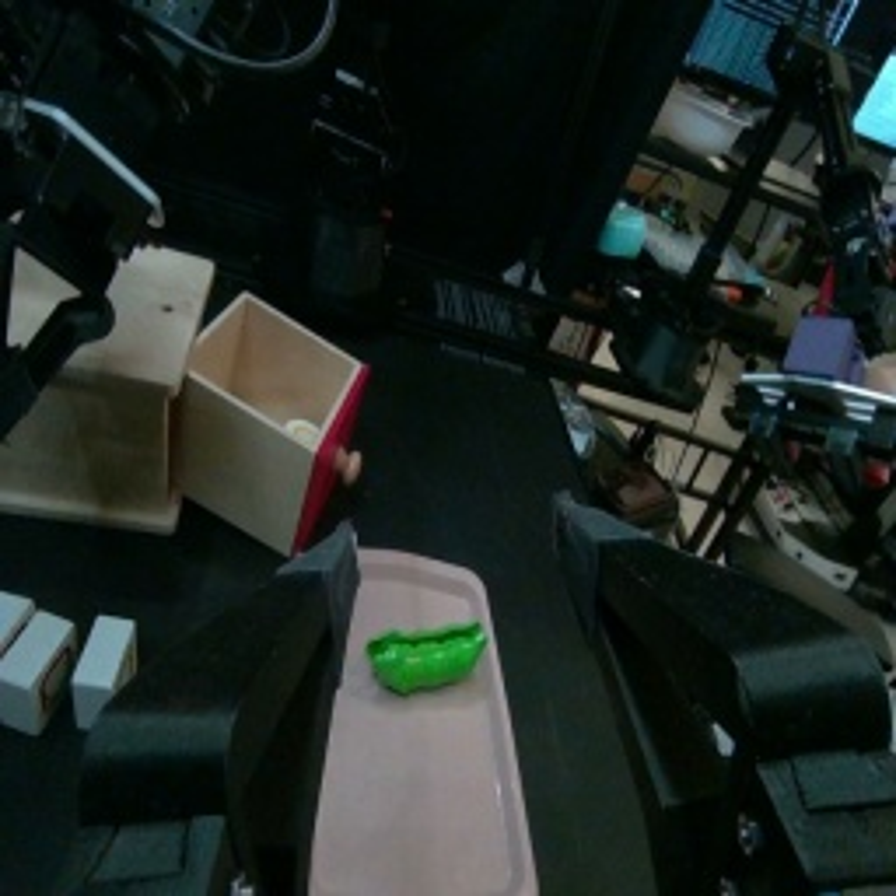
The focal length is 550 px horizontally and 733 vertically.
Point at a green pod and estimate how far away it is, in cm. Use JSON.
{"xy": [432, 659], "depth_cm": 39.3}
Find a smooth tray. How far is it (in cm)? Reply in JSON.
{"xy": [421, 792], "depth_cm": 36.1}
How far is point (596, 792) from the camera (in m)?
0.405
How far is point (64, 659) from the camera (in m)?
0.320
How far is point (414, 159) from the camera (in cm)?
80.5
